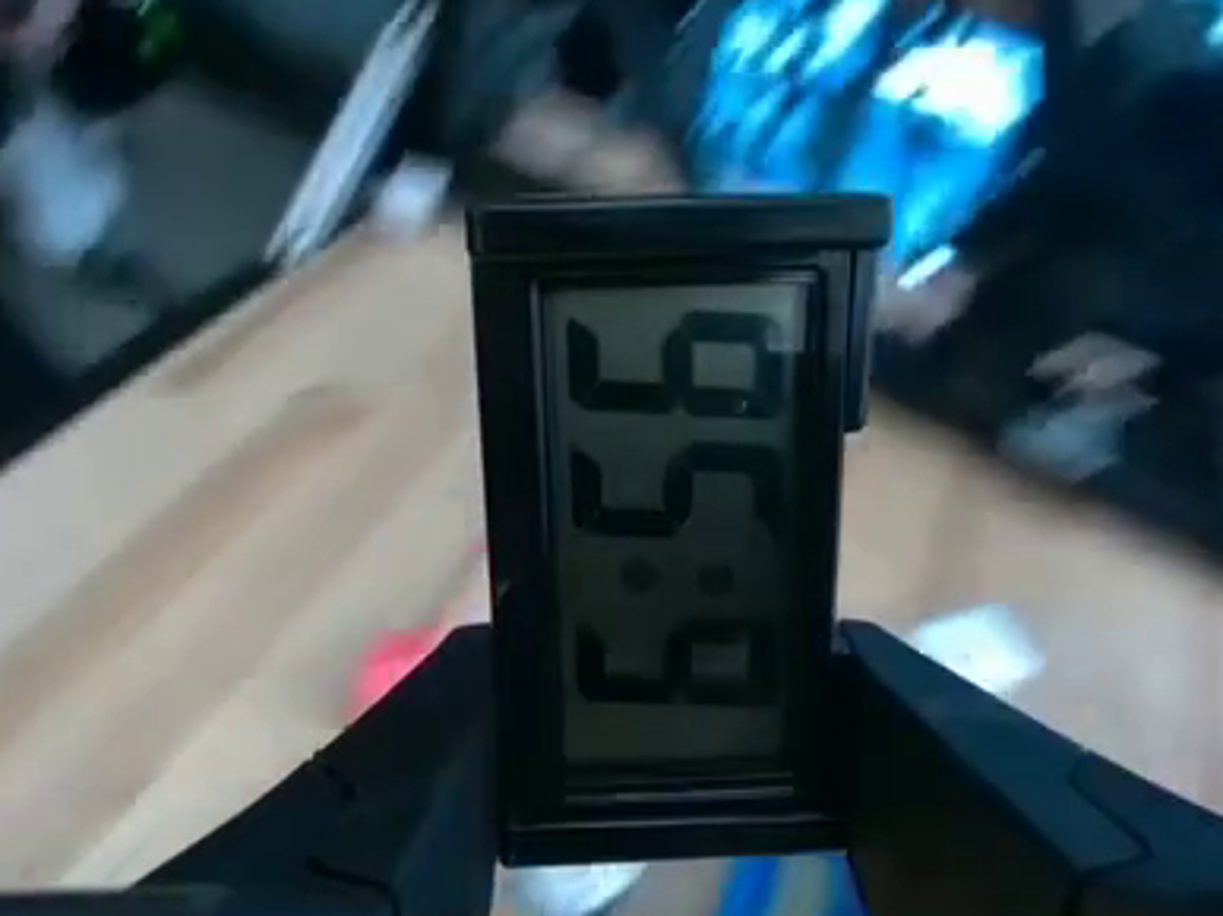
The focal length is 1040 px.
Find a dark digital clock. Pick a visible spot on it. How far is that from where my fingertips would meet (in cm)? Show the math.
Where the fingertips would meet: at (686, 681), depth: about 10.9 cm
Dark digital clock: at (671, 311), depth: about 8.8 cm
Forward = object depth - fingertip depth = 8.8 - 10.9 = -2.1 cm
Right of the fingertips: about -0.3 cm
Down from the fingertips: about -3.5 cm
Straight-line distance = sqrt(forward^2 + right^2 + down^2) = sqrt((-2.1)^2 + (-0.3)^2 + (-3.5)^2) = 4.1 cm
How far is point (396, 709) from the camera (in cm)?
8.4
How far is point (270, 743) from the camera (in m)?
0.37
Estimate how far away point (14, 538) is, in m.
0.40
